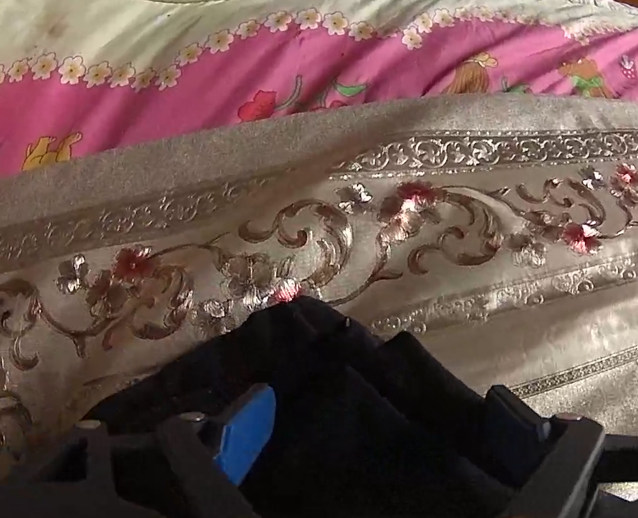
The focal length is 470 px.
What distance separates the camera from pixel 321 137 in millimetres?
312

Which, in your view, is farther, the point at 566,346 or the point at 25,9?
the point at 25,9

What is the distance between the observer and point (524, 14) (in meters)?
0.419

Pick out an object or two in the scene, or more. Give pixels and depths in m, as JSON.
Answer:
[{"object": "glossy embroidered satin bedspread", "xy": [511, 285], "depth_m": 0.246}, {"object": "cotton quilt", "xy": [194, 62], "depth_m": 0.344}]

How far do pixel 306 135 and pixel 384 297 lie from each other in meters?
0.130

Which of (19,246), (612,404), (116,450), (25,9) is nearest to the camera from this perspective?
(116,450)

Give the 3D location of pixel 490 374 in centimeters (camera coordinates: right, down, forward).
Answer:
(8.5, 5.8, 22.1)

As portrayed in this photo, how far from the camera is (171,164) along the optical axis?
30.4 centimetres

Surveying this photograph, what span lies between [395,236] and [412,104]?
11.7 centimetres

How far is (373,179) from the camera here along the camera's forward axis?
28.7cm

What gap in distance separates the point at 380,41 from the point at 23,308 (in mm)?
330

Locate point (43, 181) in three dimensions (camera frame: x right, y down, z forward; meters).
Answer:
(-0.195, -0.055, 0.292)

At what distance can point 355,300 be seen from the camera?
0.833 ft

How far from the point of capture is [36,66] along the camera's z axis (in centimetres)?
32.1

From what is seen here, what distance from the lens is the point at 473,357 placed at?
22.6 cm

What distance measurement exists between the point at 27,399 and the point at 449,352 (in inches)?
9.29

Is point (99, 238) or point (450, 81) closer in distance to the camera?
point (99, 238)

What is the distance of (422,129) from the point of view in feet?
1.021
